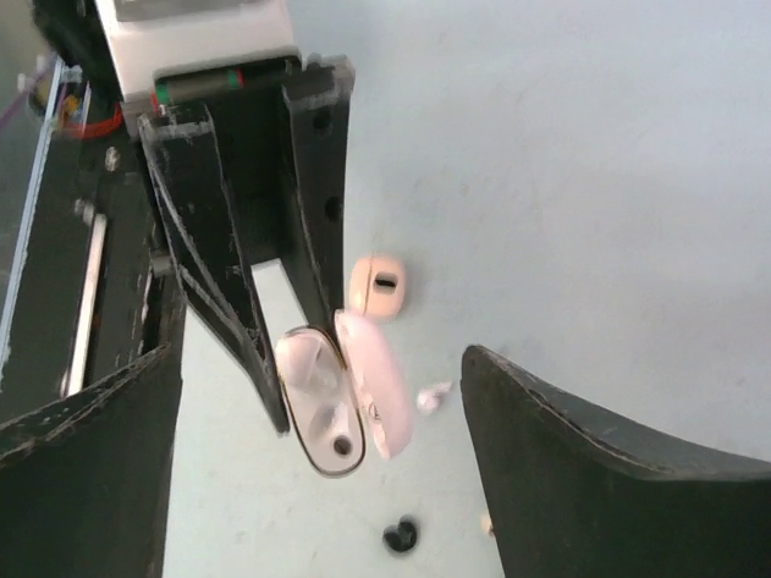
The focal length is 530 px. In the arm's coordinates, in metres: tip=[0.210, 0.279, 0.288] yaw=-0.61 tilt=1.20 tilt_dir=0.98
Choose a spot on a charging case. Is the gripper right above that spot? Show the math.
Charging case: pixel (343, 384)
Going straight down, the gripper lands at: (324, 377)
Offset right in the picture ≈ 0.007 m
Offset up in the picture ≈ -0.003 m
Picture right, in the arm's axes = (cos(yaw), sin(yaw)) = (cos(-0.61), sin(-0.61)) = (0.820, -0.573)
Picture up, in the arm's axes = (-sin(yaw), cos(yaw)) = (0.573, 0.820)
Move = offset right * picture right + offset up * picture up = 0.007 * (0.820, -0.573) + (-0.003) * (0.573, 0.820) = (0.004, -0.006) m
New position = tip + move = (0.210, 0.279) + (0.004, -0.006) = (0.214, 0.273) m
Length of the move = sqrt(0.004^2 + (-0.006)^2) = 0.007 m
Lined up (within 0.02 m)? 0.007 < 0.02, so yes
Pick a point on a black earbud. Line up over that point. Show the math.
Black earbud: pixel (401, 534)
Going straight down, the gripper lands at: (324, 377)
Offset right in the picture ≈ 0.044 m
Offset up in the picture ≈ -0.077 m
Picture right, in the arm's axes = (cos(yaw), sin(yaw)) = (cos(-0.61), sin(-0.61)) = (0.820, -0.573)
Picture up, in the arm's axes = (-sin(yaw), cos(yaw)) = (0.573, 0.820)
Move = offset right * picture right + offset up * picture up = 0.044 * (0.820, -0.573) + (-0.077) * (0.573, 0.820) = (-0.008, -0.088) m
New position = tip + move = (0.210, 0.279) + (-0.008, -0.088) = (0.202, 0.191) m
Length of the move = sqrt((-0.008)^2 + (-0.088)^2) = 0.088 m
Already lined up (within 0.02 m)? 0.088 >= 0.02, so no
